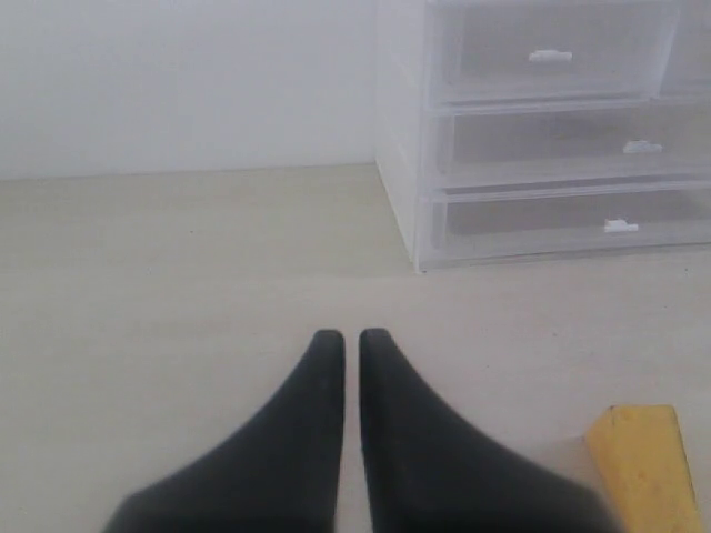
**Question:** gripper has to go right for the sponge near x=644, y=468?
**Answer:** Yes.

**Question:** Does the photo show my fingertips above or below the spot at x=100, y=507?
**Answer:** Above.

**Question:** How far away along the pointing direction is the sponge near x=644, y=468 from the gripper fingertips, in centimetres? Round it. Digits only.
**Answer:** 12

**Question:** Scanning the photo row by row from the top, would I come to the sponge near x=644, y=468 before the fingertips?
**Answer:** No.

